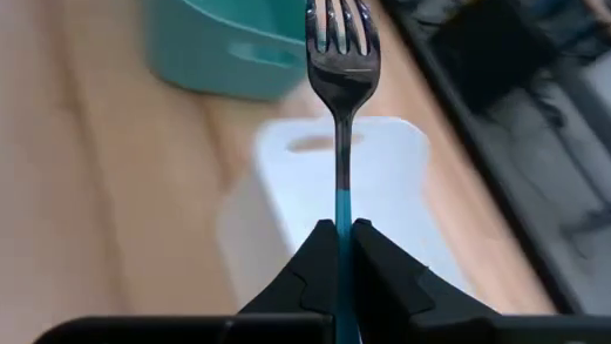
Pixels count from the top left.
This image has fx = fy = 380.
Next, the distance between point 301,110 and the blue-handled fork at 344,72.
It comes to 217 mm.
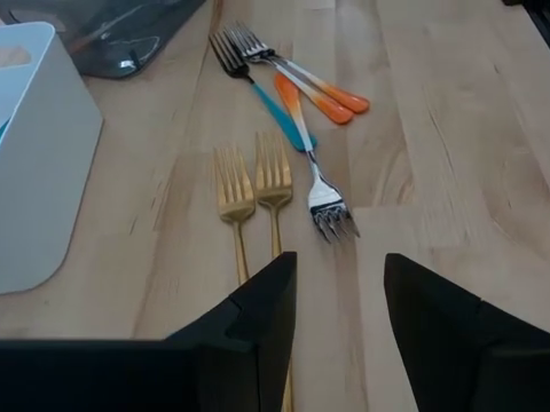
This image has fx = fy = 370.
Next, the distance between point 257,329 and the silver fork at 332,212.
It comes to 199 mm.
